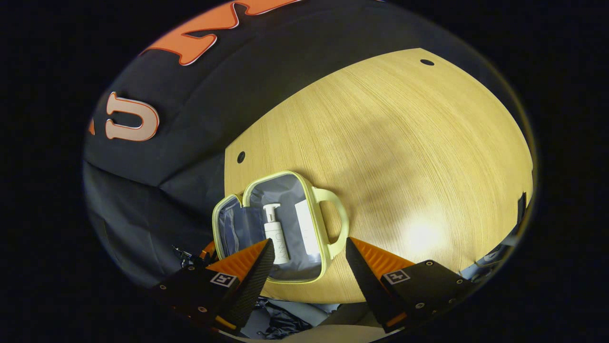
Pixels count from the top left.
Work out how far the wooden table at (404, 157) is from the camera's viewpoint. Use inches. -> Looks like 10.9 in.
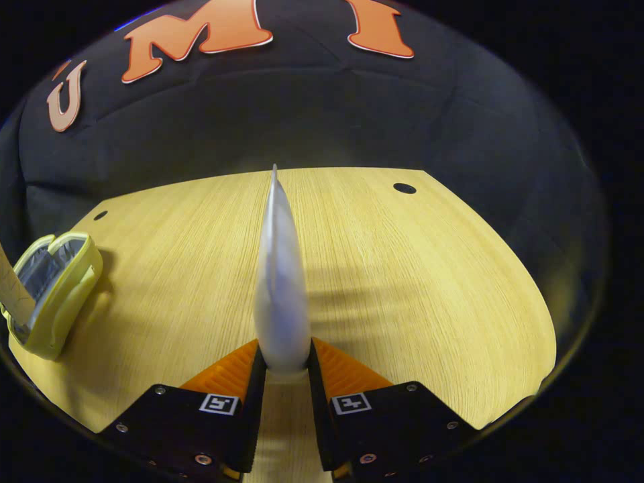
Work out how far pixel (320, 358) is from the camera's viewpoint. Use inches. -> Looks like 4.2 in.
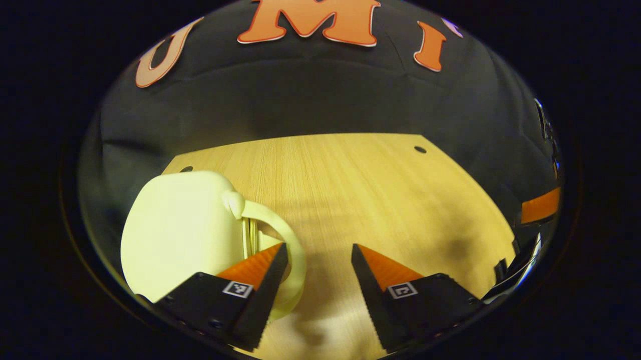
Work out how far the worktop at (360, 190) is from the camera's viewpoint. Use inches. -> Looks like 13.0 in.
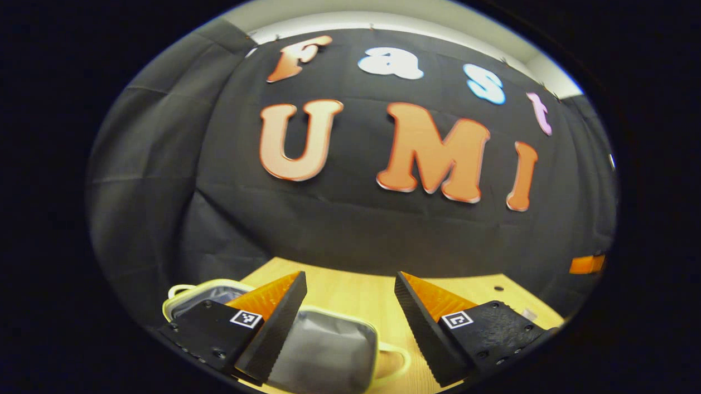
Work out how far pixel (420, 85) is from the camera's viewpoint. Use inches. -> Looks like 20.9 in.
